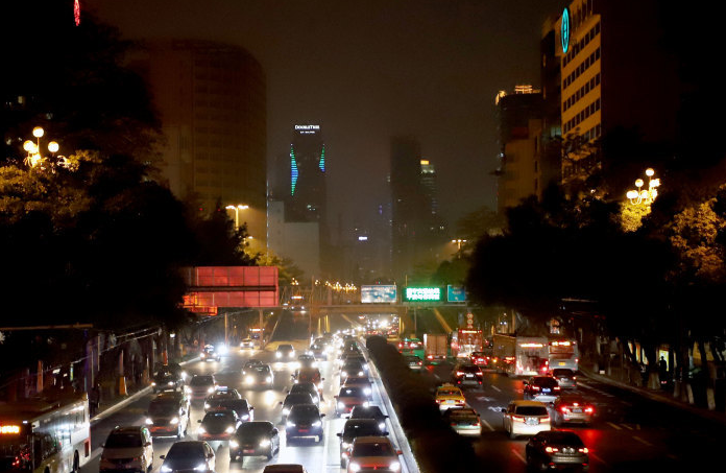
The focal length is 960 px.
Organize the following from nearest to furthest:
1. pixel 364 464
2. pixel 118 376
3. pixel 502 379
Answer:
pixel 364 464 < pixel 118 376 < pixel 502 379

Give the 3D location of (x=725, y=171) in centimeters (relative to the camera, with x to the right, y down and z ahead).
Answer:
(2620, -466, 7129)

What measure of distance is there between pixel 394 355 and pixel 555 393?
22834 millimetres

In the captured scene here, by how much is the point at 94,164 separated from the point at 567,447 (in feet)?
88.4

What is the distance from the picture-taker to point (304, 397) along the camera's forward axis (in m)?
42.0

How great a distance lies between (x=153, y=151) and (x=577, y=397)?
98.3ft

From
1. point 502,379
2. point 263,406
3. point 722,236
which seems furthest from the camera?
point 502,379

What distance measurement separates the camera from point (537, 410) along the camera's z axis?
120ft

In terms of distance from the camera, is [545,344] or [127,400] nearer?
[127,400]

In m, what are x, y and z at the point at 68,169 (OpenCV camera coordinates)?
(-13.21, -3.00, 42.41)

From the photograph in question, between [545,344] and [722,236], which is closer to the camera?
[722,236]

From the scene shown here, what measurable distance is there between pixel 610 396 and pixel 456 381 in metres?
8.85

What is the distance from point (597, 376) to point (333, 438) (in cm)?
3927

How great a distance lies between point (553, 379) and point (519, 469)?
66.5 ft

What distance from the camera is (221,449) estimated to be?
34715 mm

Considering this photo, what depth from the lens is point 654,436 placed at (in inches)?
1486

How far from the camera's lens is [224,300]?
6603cm

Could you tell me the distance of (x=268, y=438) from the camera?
30829mm

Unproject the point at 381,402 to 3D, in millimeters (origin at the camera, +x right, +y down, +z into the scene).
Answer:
(937, 8586, 49586)

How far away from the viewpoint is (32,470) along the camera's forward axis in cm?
2477

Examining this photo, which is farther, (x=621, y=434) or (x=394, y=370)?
(x=394, y=370)

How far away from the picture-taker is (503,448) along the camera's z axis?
112 feet

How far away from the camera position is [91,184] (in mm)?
43468
